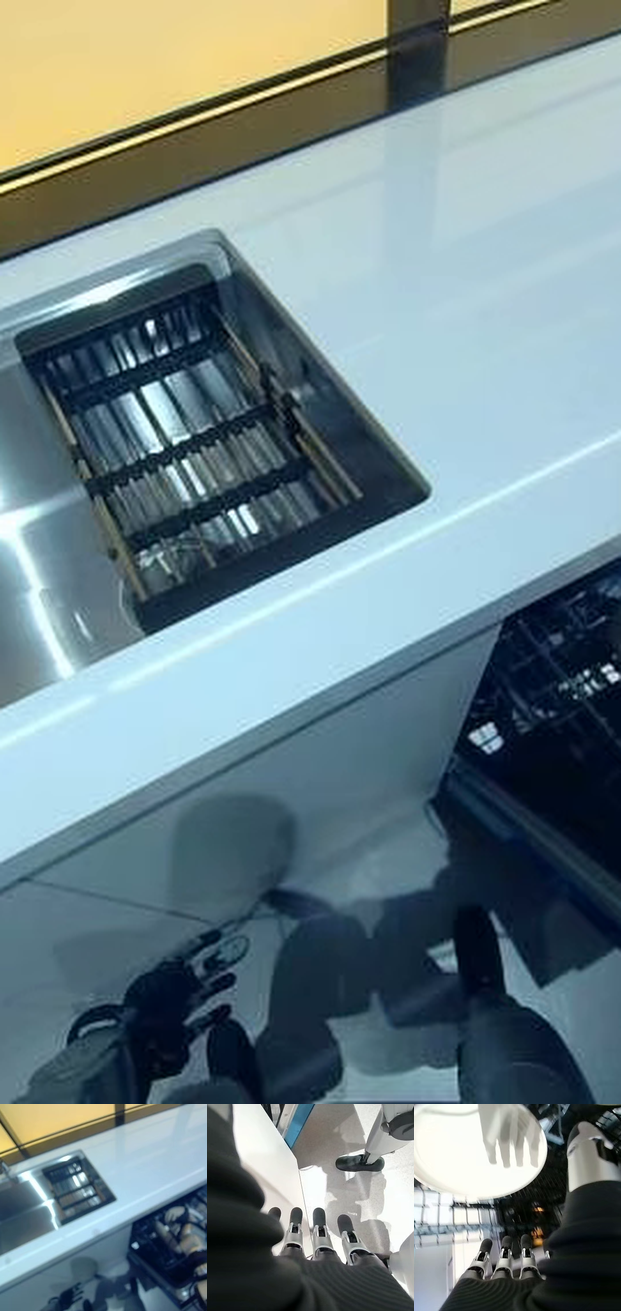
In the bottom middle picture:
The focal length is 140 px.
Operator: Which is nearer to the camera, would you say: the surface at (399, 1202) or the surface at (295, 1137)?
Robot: the surface at (295, 1137)
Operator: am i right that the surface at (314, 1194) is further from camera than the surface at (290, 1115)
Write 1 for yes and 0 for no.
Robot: 1
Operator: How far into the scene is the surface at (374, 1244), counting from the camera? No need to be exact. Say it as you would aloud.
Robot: forty-eight centimetres
